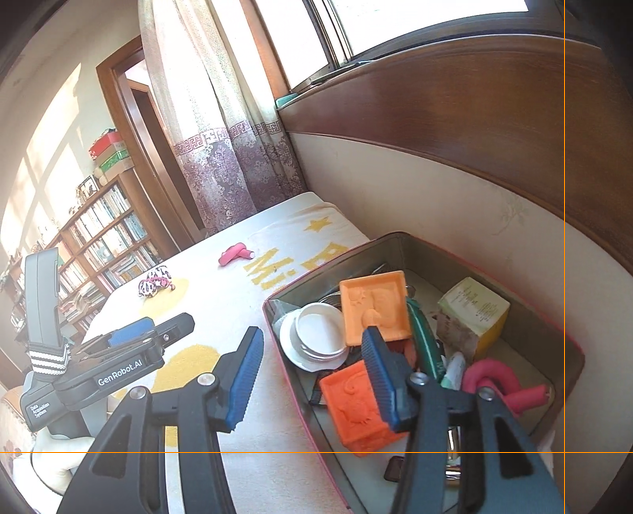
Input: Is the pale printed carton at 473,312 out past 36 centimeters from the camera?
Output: no
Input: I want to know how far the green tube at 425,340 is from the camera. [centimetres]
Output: 15.0 centimeters
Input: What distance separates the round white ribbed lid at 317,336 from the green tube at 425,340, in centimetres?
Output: 9.0 centimeters
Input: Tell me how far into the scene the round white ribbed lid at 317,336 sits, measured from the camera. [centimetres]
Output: 20.1 centimeters
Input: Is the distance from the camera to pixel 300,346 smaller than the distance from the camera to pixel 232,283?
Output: yes
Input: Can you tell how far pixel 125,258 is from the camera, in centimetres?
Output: 153.4 centimeters
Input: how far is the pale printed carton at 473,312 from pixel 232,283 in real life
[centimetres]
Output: 36.3 centimeters
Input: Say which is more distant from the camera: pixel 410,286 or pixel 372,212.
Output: pixel 372,212
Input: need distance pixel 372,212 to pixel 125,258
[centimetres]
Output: 194.4 centimeters
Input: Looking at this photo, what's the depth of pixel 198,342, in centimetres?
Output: 31.1 centimeters
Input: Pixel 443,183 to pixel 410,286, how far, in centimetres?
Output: 12.0 centimeters
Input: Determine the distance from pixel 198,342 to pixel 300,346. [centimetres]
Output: 19.4 centimeters
